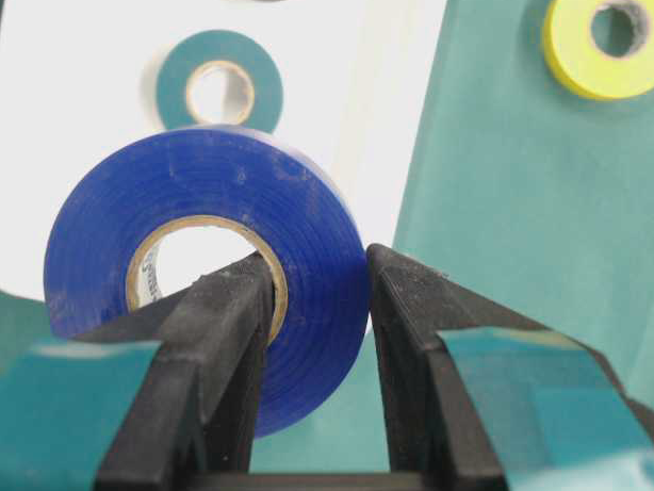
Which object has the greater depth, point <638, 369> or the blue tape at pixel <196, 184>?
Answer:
I think point <638, 369>.
